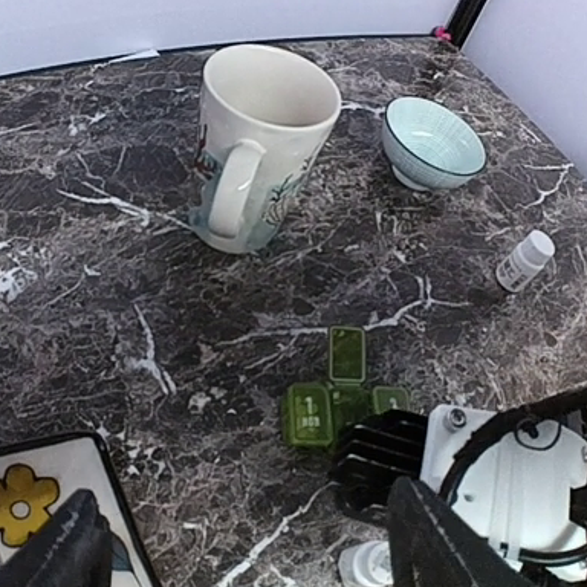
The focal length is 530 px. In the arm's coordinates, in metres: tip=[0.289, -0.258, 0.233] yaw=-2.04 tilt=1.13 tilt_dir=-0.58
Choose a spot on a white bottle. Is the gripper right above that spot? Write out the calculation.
White bottle: pixel (532, 254)
Going straight down, the gripper lands at: (162, 571)
Gap right in the picture ≈ 0.301 m
Gap up in the picture ≈ 0.236 m
Picture right, in the arm's axes = (cos(yaw), sin(yaw)) = (cos(-2.04), sin(-2.04)) = (-0.452, -0.892)
Picture up, in the arm's axes = (-sin(yaw), cos(yaw)) = (0.892, -0.452)
Move = gap right × picture right + gap up × picture up = 0.301 × (-0.452, -0.892) + 0.236 × (0.892, -0.452) = (0.074, -0.375) m
Target = tip + move = (0.289, -0.258) + (0.074, -0.375) = (0.363, -0.633) m
Length of the move = √(0.074² + (-0.375)²) = 0.382 m
Lined up (within 0.02 m)? 0.382 ≥ 0.02, so no
